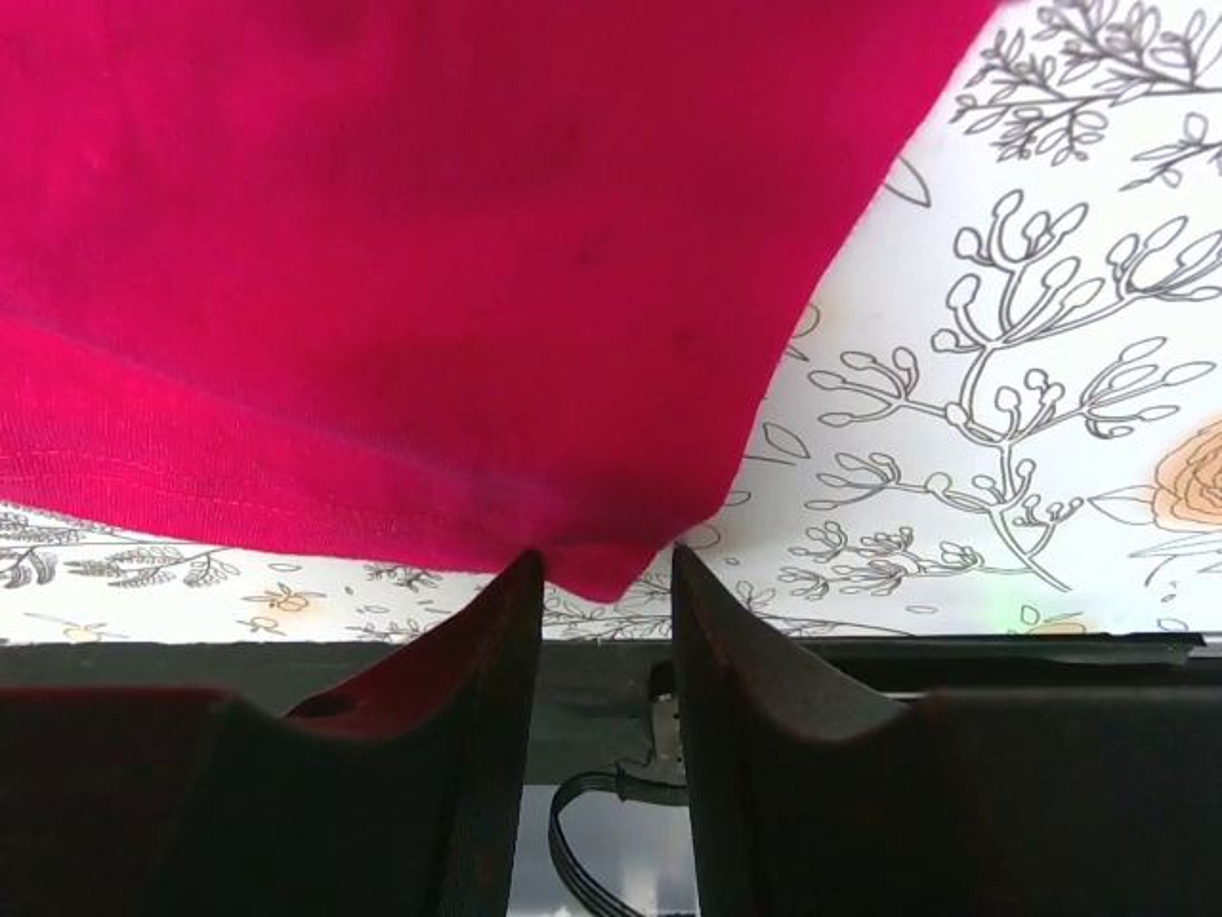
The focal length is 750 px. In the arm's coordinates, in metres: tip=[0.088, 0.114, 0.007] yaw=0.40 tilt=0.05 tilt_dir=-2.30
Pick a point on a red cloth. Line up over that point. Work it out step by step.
Red cloth: pixel (413, 281)
Going straight down, the gripper lands at: (604, 563)
Offset right in the image ≈ -0.024 m
Offset up in the image ≈ 0.068 m
Image right, in the arm's axes = (cos(yaw), sin(yaw)) = (cos(0.40), sin(0.40)) = (0.921, 0.389)
Image up, in the arm's axes = (-sin(yaw), cos(yaw)) = (-0.389, 0.921)
Move = offset right × image right + offset up × image up = -0.024 × (0.921, 0.389) + 0.068 × (-0.389, 0.921) = (-0.049, 0.053) m
New position = tip + move = (0.088, 0.114) + (-0.049, 0.053) = (0.039, 0.167) m
Length of the move = √((-0.049)² + 0.053²) = 0.072 m
Lined up before the move (within 0.02 m)? 0.072 ≥ 0.02, so no
